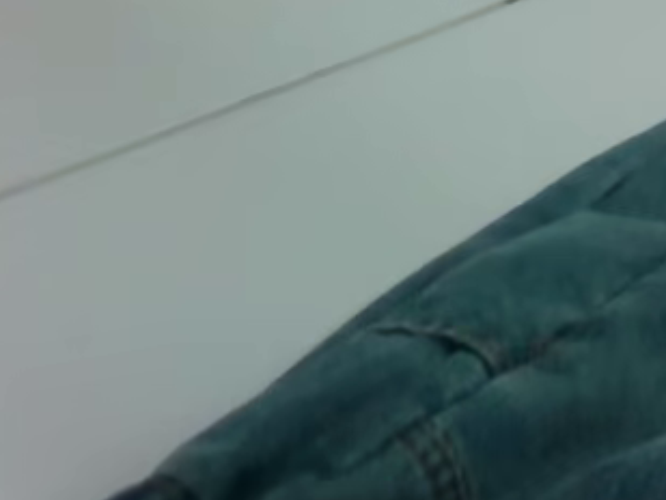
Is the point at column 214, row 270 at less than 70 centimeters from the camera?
Yes.
